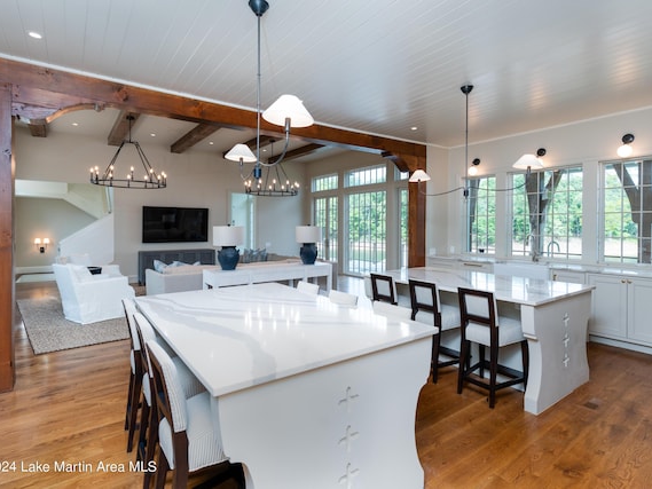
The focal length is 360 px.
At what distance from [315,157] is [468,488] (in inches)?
352

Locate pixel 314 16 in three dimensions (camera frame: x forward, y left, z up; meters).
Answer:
(2.41, 0.07, 1.53)

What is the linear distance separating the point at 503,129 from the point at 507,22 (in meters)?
3.02

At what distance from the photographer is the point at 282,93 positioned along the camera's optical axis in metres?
3.86

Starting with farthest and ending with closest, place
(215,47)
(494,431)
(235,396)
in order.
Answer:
1. (215,47)
2. (494,431)
3. (235,396)

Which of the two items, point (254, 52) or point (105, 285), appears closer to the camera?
point (254, 52)

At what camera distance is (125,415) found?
2.66m

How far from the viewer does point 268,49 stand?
9.46 feet

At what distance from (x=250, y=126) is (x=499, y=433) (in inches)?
152

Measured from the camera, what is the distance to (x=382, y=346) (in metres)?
1.59

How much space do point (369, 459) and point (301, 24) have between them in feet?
8.85

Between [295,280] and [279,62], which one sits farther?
[295,280]

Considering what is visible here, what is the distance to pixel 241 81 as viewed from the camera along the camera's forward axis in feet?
11.5

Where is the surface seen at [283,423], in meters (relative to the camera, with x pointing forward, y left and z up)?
(1.39, 0.16, -0.69)

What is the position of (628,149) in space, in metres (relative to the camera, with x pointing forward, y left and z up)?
(4.17, -3.65, 1.15)

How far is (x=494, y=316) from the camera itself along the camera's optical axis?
263cm

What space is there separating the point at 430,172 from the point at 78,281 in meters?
5.54

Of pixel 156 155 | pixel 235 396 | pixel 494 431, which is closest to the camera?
pixel 235 396

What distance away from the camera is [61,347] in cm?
409

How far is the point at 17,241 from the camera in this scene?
10.0m

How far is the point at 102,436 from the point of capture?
240cm

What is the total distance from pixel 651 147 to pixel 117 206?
9465 mm

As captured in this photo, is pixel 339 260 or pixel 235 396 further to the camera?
pixel 339 260
